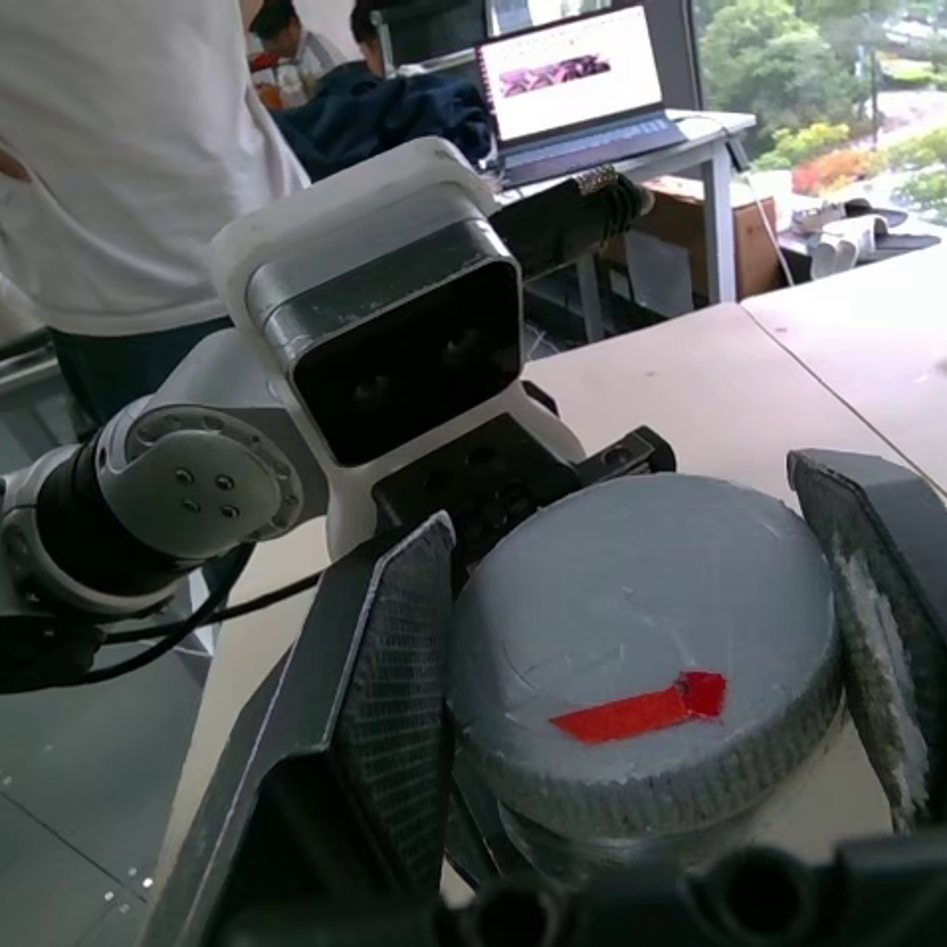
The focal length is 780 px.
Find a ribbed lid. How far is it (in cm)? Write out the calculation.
Location: (646, 615)
Endpoints: (449, 696), (840, 647)
Apparent size = √((840 - 449)² + (696 - 647)²) = 394 px
Real size ≈ 4.2 cm
Distance from the camera = focal length × real size / apparent size = 780 × 4.2 / 394 = 8.3 cm
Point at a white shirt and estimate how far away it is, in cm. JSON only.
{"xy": [107, 141], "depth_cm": 98.6}
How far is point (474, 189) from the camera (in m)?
0.136
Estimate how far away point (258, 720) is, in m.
0.065
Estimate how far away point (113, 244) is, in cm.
100.5
